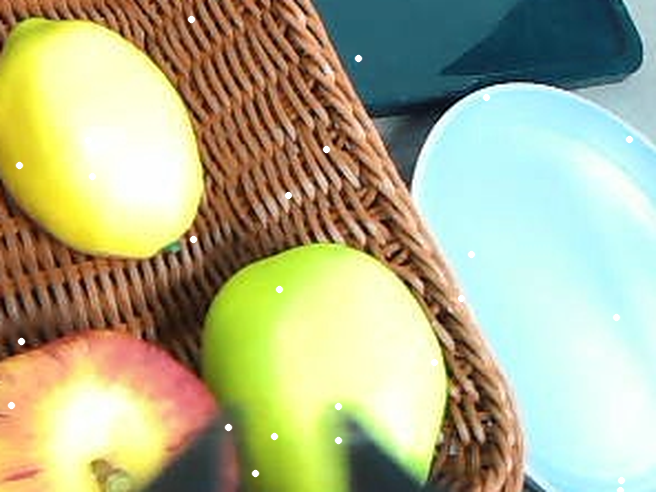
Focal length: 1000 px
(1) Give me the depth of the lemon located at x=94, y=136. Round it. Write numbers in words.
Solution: twenty-eight centimetres
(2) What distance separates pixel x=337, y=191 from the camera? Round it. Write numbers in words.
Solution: thirty-four centimetres
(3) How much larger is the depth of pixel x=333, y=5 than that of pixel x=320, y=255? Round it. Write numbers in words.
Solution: fifteen centimetres
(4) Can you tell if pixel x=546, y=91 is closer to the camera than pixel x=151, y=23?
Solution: no
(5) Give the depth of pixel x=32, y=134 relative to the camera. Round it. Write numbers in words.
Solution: twenty-eight centimetres
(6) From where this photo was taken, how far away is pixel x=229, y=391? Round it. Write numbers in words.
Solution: twenty-seven centimetres
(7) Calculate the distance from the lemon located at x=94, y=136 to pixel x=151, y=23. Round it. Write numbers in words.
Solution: ten centimetres
